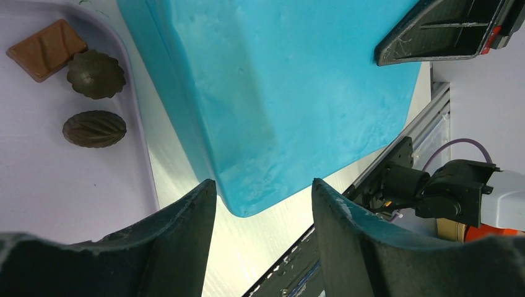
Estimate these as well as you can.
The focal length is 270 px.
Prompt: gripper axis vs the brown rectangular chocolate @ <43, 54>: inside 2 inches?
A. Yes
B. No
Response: B

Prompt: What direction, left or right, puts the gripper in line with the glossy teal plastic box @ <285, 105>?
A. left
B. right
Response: B

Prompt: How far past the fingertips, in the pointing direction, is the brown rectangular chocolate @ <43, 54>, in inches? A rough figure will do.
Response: 2 inches

